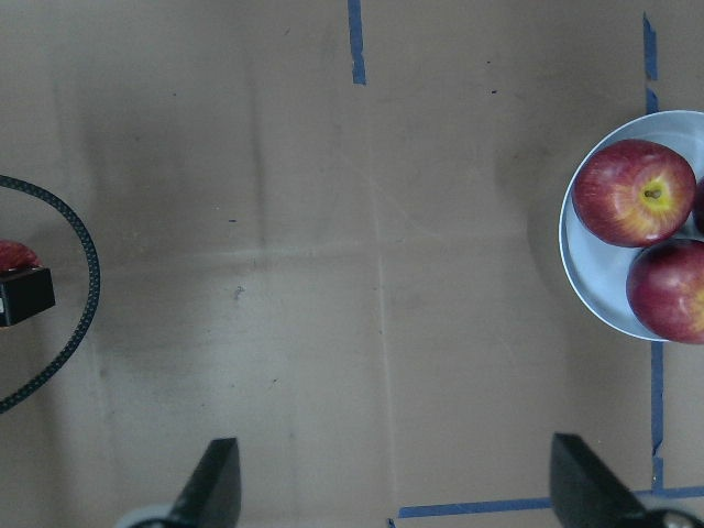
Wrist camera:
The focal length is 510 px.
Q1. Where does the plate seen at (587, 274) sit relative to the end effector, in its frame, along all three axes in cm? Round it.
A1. right 18; up 2; forward 26

